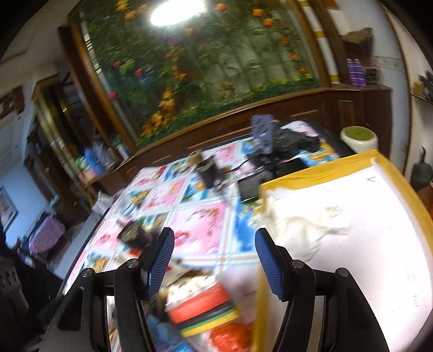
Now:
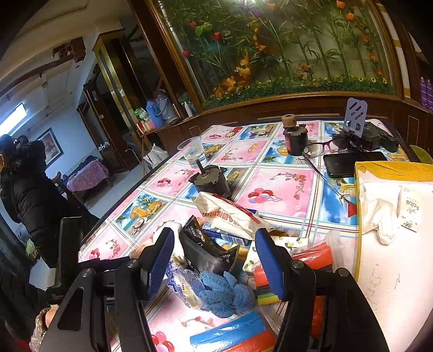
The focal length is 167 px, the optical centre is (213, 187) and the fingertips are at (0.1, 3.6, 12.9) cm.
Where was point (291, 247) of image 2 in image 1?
[199, 287]
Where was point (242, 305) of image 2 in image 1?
[167, 339]
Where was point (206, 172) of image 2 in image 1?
[128, 228]
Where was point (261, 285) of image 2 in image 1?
[184, 320]
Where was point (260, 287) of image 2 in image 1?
[182, 322]
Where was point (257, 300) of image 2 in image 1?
[181, 334]
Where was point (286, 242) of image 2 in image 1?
[195, 283]
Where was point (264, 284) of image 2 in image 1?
[189, 317]
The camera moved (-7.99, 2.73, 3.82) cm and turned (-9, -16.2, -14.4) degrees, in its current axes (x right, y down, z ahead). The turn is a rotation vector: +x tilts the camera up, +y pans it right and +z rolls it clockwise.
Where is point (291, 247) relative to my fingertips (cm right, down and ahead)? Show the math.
Match in image 1: (199, 287)
Lens distortion: too large to triangulate
Depth ≈ 16.9 cm
Right of the camera ≈ 9.0 cm
Down from the camera ≈ 7.0 cm
Offset = (right, down, depth) - fingertips = (9.0, 7.0, 16.9) - (0.1, 3.6, 12.9) = (8.9, 3.4, 4.0) cm
Between the fingers? no
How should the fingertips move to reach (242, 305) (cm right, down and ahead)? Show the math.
Match in image 1: (167, 339)
Lens distortion: too large to triangulate
Depth ≈ 13.0 cm
Right of the camera ≈ 2.8 cm
Down from the camera ≈ 11.5 cm
Offset = (right, down, depth) - fingertips = (2.8, 11.5, 13.0) - (0.1, 3.6, 12.9) = (2.7, 7.9, 0.1) cm
Between the fingers? no
